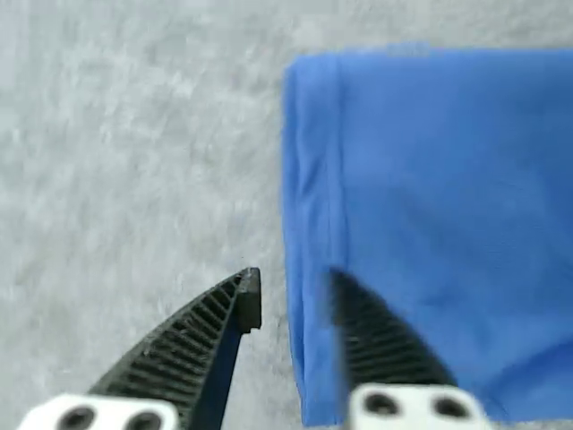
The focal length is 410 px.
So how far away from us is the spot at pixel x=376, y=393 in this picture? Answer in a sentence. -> The spot at pixel x=376, y=393 is at a depth of 0.075 m.
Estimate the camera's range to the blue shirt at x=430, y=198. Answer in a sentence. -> The z-distance from the camera to the blue shirt at x=430, y=198 is 0.166 m.
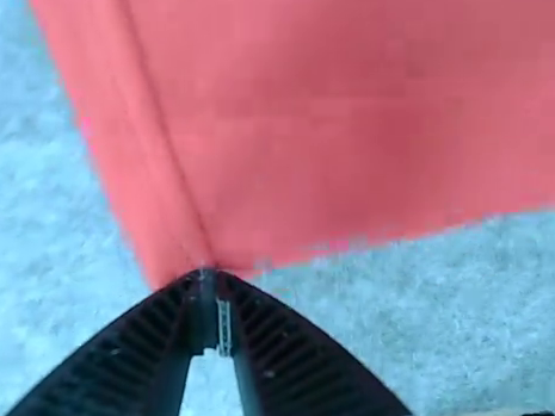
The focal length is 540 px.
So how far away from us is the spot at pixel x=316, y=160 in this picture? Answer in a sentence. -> The spot at pixel x=316, y=160 is at a depth of 0.136 m.
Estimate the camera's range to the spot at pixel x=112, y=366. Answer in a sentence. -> The z-distance from the camera to the spot at pixel x=112, y=366 is 0.093 m.
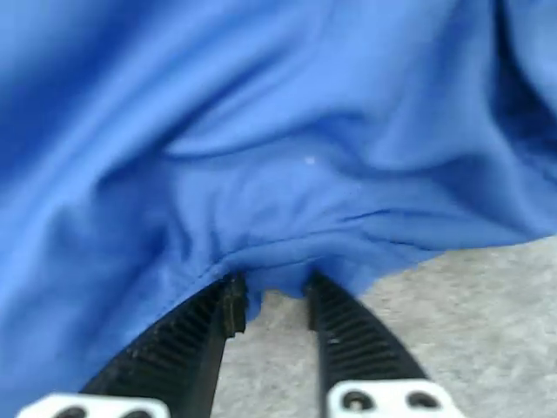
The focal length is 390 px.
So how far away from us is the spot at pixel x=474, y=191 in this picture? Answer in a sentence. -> The spot at pixel x=474, y=191 is at a depth of 0.099 m.
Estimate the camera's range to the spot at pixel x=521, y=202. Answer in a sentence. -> The z-distance from the camera to the spot at pixel x=521, y=202 is 0.097 m.
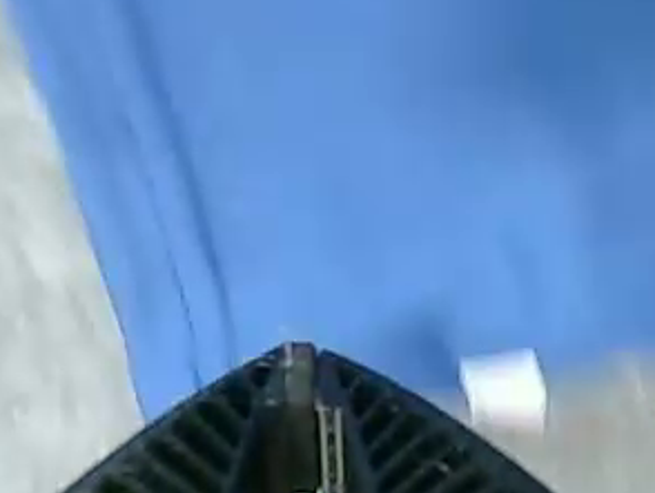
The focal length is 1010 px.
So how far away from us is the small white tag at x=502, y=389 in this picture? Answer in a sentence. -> The small white tag at x=502, y=389 is at a depth of 0.193 m.
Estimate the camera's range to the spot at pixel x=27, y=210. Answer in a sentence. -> The z-distance from the camera to the spot at pixel x=27, y=210 is 0.184 m.
